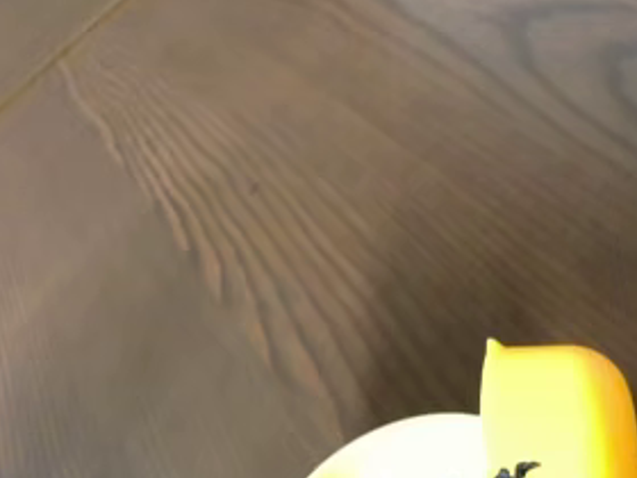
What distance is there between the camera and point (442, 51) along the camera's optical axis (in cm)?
48.6

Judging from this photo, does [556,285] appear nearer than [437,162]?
Yes

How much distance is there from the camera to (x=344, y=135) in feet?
1.609

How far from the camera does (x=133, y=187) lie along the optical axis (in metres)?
0.605

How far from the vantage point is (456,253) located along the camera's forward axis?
0.374 m

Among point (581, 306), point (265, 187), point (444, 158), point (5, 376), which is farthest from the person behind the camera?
point (5, 376)

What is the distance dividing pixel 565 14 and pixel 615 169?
13.7 centimetres

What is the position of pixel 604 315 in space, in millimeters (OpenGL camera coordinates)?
(123, -32, -303)

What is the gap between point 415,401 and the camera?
0.333 meters

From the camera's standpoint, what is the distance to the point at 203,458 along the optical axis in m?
0.389

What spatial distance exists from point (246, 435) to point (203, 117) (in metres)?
0.305

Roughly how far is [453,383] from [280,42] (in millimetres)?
375

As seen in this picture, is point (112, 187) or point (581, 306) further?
point (112, 187)

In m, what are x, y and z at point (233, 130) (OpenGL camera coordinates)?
(-0.059, 0.079, -0.573)

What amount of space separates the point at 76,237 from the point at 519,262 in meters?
0.380

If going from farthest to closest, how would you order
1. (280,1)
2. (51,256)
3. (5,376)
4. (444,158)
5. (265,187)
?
(280,1), (51,256), (5,376), (265,187), (444,158)

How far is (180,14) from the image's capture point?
0.763 metres

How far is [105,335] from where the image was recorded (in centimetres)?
50.6

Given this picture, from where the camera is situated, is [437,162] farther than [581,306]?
Yes

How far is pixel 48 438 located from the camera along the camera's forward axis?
1.558 feet

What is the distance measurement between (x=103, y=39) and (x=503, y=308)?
627 mm

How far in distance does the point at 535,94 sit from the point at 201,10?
0.424 meters

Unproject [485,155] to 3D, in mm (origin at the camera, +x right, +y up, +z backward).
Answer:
(93, 46, -405)
